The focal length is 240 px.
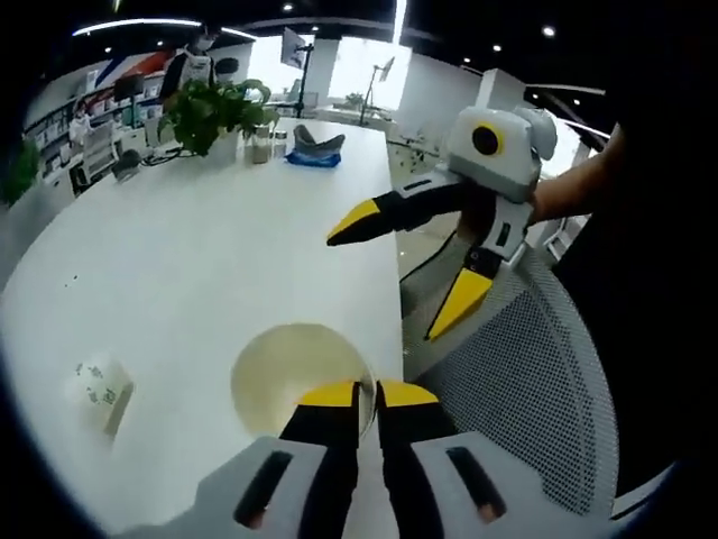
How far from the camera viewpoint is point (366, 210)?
7.17 inches

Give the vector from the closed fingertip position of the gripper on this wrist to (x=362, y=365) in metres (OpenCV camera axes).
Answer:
(0.002, -0.002, -0.011)

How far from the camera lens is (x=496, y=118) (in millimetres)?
126

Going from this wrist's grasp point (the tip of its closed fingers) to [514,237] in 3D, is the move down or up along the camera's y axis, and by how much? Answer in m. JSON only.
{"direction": "up", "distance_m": 0.072}

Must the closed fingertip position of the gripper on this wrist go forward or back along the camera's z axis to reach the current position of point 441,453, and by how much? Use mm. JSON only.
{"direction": "back", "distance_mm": 77}

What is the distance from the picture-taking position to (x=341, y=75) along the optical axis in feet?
13.117

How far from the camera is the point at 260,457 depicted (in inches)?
1.76

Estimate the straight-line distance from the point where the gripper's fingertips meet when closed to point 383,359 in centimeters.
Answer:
14.4

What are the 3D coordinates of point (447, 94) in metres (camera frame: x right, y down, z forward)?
(1.875, -3.946, 4.083)

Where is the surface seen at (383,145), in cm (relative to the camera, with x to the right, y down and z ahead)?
(10.1, -67.0, 116.5)

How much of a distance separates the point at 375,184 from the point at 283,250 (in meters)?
0.392

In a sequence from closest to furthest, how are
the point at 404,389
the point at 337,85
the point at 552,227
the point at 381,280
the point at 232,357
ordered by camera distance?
the point at 404,389
the point at 232,357
the point at 381,280
the point at 552,227
the point at 337,85

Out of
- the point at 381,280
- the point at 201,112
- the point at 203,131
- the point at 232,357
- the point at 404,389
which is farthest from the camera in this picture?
the point at 203,131

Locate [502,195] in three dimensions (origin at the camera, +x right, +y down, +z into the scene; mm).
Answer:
(110, -58, 160)

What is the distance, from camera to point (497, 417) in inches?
6.95

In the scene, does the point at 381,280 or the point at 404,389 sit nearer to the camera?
the point at 404,389

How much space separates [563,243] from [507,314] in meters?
2.094

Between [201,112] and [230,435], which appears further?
[201,112]

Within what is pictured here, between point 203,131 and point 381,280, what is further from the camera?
point 203,131

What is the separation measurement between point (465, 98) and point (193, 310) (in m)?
6.050

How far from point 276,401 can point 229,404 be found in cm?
12.1

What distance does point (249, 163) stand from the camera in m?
0.632

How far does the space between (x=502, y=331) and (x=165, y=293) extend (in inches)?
16.81

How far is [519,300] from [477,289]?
13.7 centimetres

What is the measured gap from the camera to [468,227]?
210mm

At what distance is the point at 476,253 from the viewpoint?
0.138 metres

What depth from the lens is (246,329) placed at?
24.3 cm
